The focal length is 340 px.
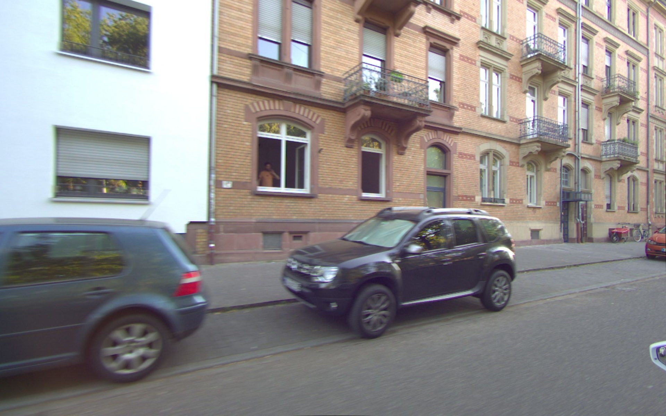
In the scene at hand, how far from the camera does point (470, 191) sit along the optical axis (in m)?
14.2

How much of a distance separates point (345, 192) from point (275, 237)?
271 cm

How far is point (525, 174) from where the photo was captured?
16739mm

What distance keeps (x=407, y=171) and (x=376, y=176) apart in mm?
2835

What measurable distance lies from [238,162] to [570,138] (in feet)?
59.3

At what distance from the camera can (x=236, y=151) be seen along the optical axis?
9.22m

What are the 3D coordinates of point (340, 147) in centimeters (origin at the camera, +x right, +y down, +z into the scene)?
(15, -193, 1091)

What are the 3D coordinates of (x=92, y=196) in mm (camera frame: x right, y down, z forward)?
(-5511, -308, 7756)

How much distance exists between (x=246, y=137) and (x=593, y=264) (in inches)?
444

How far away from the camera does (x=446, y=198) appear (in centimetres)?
1356

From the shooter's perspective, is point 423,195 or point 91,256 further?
point 423,195

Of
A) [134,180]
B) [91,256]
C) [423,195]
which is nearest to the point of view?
[91,256]

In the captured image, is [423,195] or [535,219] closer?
[423,195]

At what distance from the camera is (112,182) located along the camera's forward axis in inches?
316

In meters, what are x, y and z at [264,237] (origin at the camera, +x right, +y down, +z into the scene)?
(-2.02, 0.74, 9.67)

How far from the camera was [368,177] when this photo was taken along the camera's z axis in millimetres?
15624

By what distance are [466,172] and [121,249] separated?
13.2 metres

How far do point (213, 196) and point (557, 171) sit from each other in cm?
1703

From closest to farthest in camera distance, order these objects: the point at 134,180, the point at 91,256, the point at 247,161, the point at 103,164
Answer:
the point at 91,256 < the point at 103,164 < the point at 134,180 < the point at 247,161

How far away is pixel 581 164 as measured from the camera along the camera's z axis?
1922 cm

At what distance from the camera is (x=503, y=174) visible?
606 inches

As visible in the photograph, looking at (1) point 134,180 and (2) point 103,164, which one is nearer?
(2) point 103,164

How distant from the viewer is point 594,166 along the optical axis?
20.0 metres
